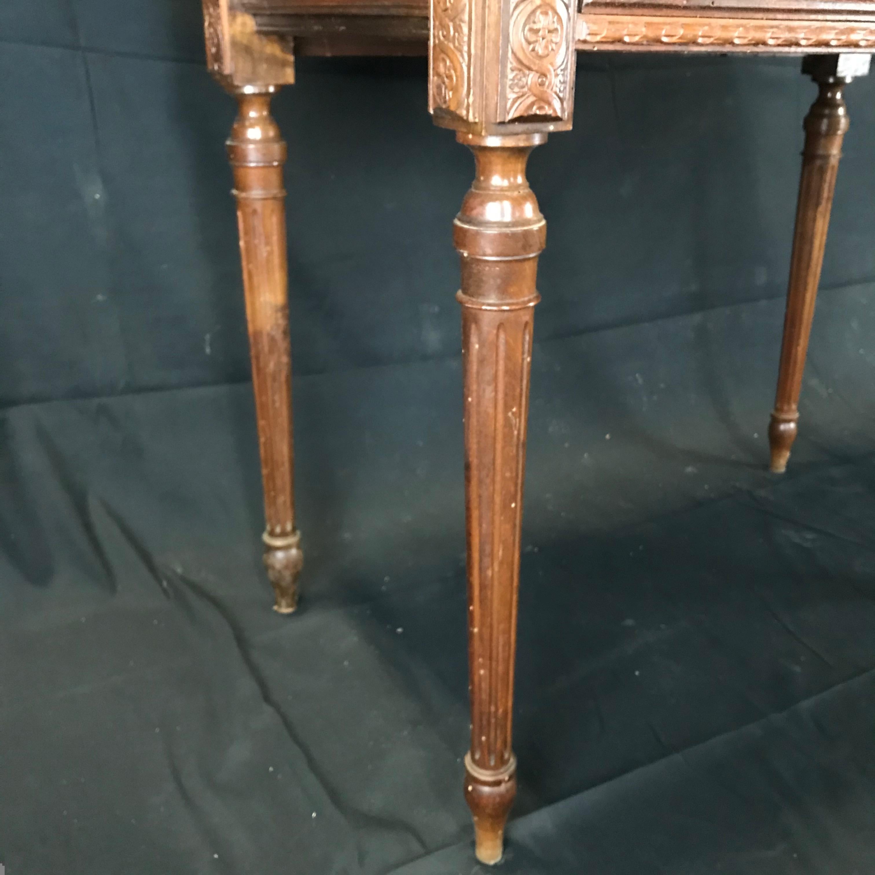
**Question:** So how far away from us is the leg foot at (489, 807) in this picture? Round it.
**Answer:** 43 inches

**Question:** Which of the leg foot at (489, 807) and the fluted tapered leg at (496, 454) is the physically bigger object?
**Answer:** The fluted tapered leg

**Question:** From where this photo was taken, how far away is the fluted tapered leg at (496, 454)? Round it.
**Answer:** 39 inches

